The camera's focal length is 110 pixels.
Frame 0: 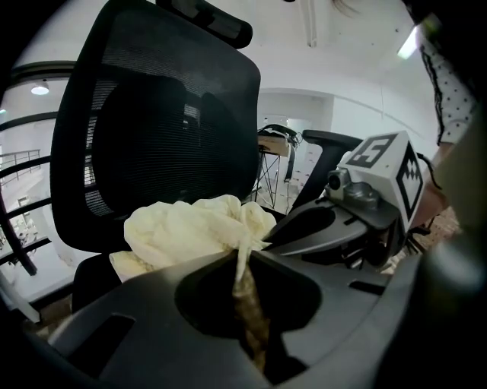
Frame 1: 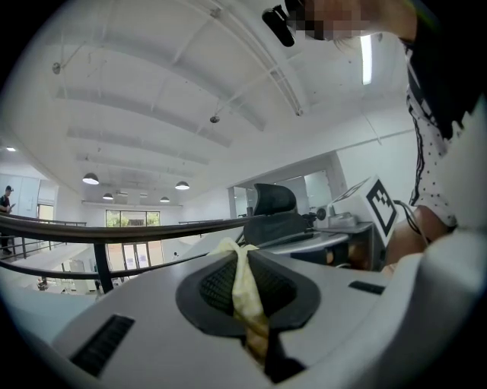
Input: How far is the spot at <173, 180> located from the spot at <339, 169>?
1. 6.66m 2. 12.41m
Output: 1.
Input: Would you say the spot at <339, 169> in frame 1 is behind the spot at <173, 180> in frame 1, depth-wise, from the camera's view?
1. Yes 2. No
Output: 2.
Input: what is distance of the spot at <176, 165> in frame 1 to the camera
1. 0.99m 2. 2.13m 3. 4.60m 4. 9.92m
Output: 3.
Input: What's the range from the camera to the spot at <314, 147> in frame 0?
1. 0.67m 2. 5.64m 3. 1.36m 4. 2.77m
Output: 4.
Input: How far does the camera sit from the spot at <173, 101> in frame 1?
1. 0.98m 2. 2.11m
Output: 2.
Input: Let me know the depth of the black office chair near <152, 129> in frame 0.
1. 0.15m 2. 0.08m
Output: 1.
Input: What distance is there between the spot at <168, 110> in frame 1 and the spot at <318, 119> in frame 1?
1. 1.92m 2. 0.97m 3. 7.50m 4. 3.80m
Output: 4.
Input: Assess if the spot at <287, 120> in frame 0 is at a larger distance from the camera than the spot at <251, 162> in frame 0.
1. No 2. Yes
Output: 2.
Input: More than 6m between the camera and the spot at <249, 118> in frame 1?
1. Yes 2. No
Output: 2.
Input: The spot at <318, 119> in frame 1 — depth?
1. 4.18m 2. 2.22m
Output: 2.
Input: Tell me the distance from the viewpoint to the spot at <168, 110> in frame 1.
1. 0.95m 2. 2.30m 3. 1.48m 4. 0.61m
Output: 2.
